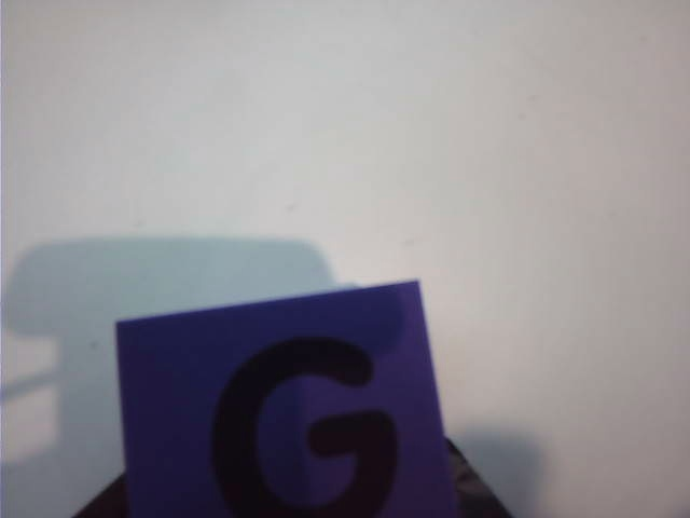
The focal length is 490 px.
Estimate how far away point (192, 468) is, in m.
0.069
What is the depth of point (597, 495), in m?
0.128
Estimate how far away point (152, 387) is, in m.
0.070
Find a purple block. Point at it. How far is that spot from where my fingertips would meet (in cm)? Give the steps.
Where the fingertips would meet: at (306, 456), depth ≈ 9.5 cm
Purple block: at (291, 407), depth ≈ 7.1 cm
Forward = object depth - fingertip depth = 7.1 - 9.5 = -2.4 cm
Right of the fingertips ≈ 0.0 cm
Down from the fingertips ≈ -1.7 cm
Straight-line distance = sqrt(forward^2 + right^2 + down^2) = sqrt((-2.4)^2 + 0.0^2 + (-1.7)^2) = 2.9 cm
